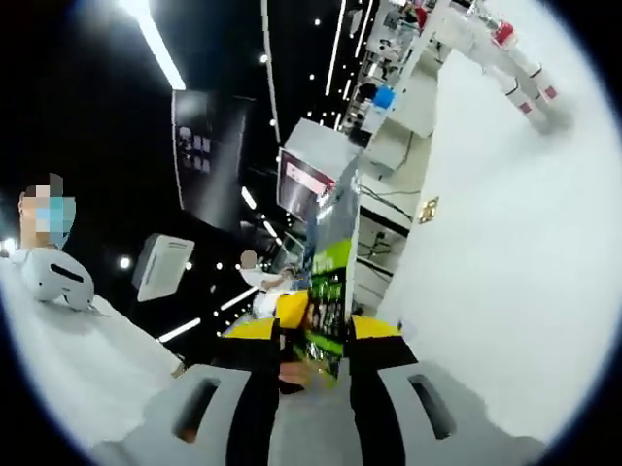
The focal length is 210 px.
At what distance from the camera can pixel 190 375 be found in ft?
0.160

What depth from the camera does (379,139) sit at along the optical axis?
3.297 m

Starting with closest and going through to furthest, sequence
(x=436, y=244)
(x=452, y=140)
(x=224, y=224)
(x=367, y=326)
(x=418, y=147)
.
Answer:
(x=367, y=326)
(x=436, y=244)
(x=452, y=140)
(x=224, y=224)
(x=418, y=147)

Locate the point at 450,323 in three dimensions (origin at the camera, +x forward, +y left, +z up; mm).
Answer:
(214, -189, -131)

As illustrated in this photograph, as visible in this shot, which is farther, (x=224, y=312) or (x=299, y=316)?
(x=224, y=312)

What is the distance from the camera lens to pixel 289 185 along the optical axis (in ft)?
2.436

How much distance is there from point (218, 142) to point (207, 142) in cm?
4.8

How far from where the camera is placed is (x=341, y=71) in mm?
4534

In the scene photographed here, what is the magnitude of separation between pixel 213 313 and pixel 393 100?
5749 mm

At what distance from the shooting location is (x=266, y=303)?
28.4cm

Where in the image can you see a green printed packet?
(330, 282)

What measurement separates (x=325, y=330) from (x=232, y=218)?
78.9cm

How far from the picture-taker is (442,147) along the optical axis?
1.563 feet

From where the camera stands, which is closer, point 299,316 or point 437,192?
point 299,316

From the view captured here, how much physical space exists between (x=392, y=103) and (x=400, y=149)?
112.8 centimetres

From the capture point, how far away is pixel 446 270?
0.931 feet

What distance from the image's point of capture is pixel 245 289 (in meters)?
4.771

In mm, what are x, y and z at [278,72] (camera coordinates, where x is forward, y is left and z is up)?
(2928, 630, 2880)
